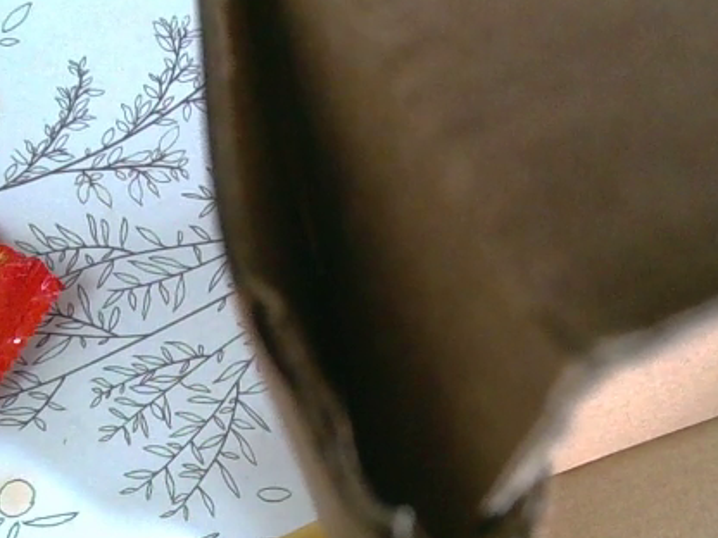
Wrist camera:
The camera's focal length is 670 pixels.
Between point x=221, y=368 and point x=7, y=376, what's the distance, in cm? Reply in plain English. Answer: Roughly 4.8cm.
Is the camera more than 11cm away from point x=221, y=368? Answer: Yes.
the depth at point x=580, y=523, in cm? Reply in plain English. Answer: Its depth is about 14.6cm.
